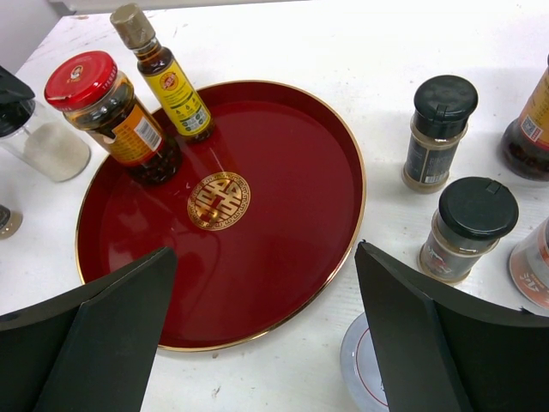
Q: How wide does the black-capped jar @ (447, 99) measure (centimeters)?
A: 4 centimeters.
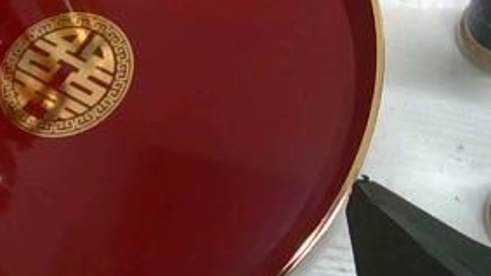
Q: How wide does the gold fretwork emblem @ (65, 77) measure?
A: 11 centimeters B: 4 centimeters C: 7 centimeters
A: C: 7 centimeters
